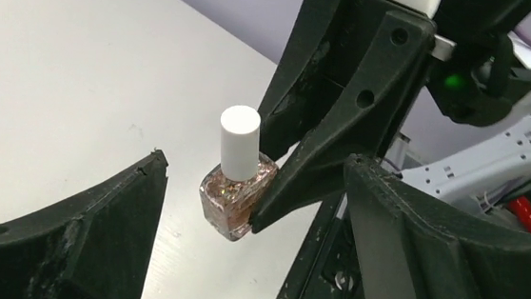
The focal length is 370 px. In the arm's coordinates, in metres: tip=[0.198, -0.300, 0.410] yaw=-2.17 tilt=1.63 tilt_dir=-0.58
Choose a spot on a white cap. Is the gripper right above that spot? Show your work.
White cap: pixel (240, 120)
Where the gripper would land: (239, 192)
Offset right in the image: about -0.011 m
Offset up in the image: about 0.011 m
Image right, in the arm's axes = (cos(yaw), sin(yaw)) = (cos(-2.17), sin(-2.17)) = (-0.564, -0.826)
Image up, in the arm's axes = (-sin(yaw), cos(yaw)) = (0.826, -0.564)
Move = offset right * image right + offset up * image up = -0.011 * (-0.564, -0.826) + 0.011 * (0.826, -0.564) = (0.015, 0.003) m
Goal = tip + move = (0.198, -0.300) + (0.015, 0.003) = (0.213, -0.297) m
Length of the move = sqrt(0.015^2 + 0.003^2) = 0.015 m
Lined up (within 0.02 m)? 0.015 < 0.02, so yes
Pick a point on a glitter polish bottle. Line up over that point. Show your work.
Glitter polish bottle: pixel (231, 188)
Where the gripper would land: (239, 192)
Offset right in the image: about -0.004 m
Offset up in the image: about 0.002 m
Image right, in the arm's axes = (cos(yaw), sin(yaw)) = (cos(-2.17), sin(-2.17)) = (-0.564, -0.826)
Image up, in the arm's axes = (-sin(yaw), cos(yaw)) = (0.826, -0.564)
Move = offset right * image right + offset up * image up = -0.004 * (-0.564, -0.826) + 0.002 * (0.826, -0.564) = (0.004, 0.002) m
Goal = tip + move = (0.198, -0.300) + (0.004, 0.002) = (0.202, -0.298) m
Length of the move = sqrt(0.004^2 + 0.002^2) = 0.004 m
Lined up before the move (within 0.02 m)? 0.004 < 0.02, so yes
